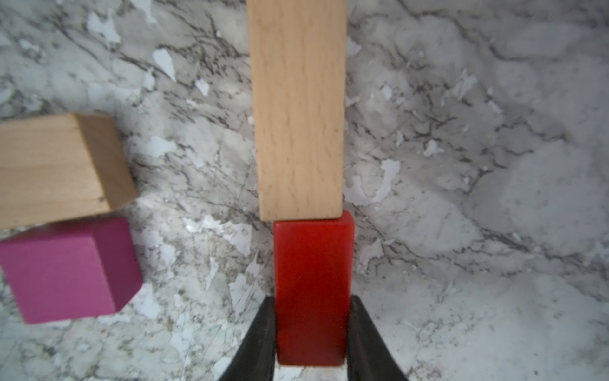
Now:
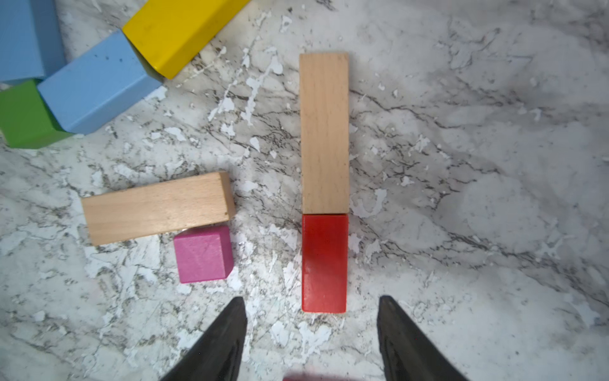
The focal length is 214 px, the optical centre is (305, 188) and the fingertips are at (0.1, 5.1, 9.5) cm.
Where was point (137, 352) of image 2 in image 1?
out of view
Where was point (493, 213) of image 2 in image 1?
[546, 201]
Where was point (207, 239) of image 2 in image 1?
[70, 247]
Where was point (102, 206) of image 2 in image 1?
out of view
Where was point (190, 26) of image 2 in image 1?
out of view
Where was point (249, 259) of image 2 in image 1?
[169, 271]
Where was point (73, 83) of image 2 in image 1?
out of view
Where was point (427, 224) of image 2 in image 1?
[453, 217]
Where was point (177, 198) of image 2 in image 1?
out of view
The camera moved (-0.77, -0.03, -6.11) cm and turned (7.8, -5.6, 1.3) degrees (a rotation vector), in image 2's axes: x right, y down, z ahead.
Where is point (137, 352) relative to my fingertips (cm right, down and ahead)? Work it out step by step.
Match in image 1: out of view, so can't triangulate
Depth by eye ~ 15.7 cm
Right of the camera ~ -12.4 cm
Down from the camera ~ 11.2 cm
Offset = (right, down, depth) - fingertips = (-12.4, 11.2, 15.7) - (0.1, 5.1, 9.5) = (-12.5, 6.1, 6.2) cm
Is that point where the fingertips would close? no
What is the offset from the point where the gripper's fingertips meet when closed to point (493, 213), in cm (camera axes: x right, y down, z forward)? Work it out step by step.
Match in image 1: (546, 201)
Lens distortion: small
Corrected for the turn = (546, 201) rotated by (-7.8, 5.6, -1.3) degrees = (605, 228)
Parallax in x = 605 - 493 = 112 px
Pixels from centre = 605 - 305 = 300 px
Depth = (focal length * move right - pixels from centre * move ahead) / parallax = (214 * (-0.77) - 300 * (-6.11)) / 112 = (-164.78 - (-1833)) / 112 = 1668.22 / 112 = 14.9 cm
Right of the camera = (x - centre x) * depth / focal length = (493 - 305) * 14.9 / 214 = 13.1 cm
Down from the camera = (y - centre y) * depth / focal length = (213 - 188) * 14.9 / 214 = 1.7 cm
Offset = (right, down, depth) - fingertips = (13.1, 1.7, 14.9) - (0.1, 5.1, 9.5) = (13.0, -3.4, 5.4) cm
Is that point where the fingertips would close? no
